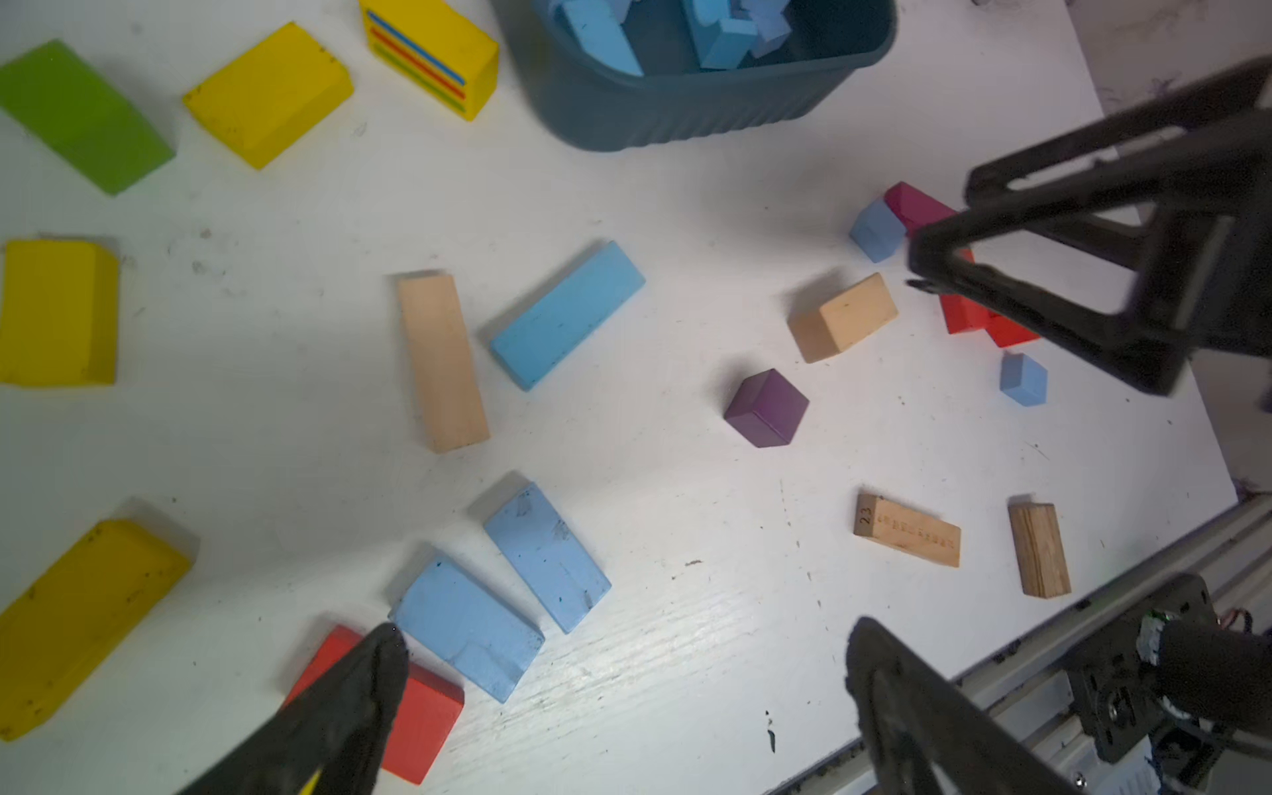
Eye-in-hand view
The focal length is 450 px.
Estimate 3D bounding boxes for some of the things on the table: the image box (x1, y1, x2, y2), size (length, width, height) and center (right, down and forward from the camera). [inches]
1. purple cube: [724, 369, 809, 447], [1.2, 1.2, 1.2], [2.8, 0.3, 10.1] in
2. wooden block: [789, 273, 898, 363], [2.3, 1.1, 1.2], [5.2, -1.8, 11.4] in

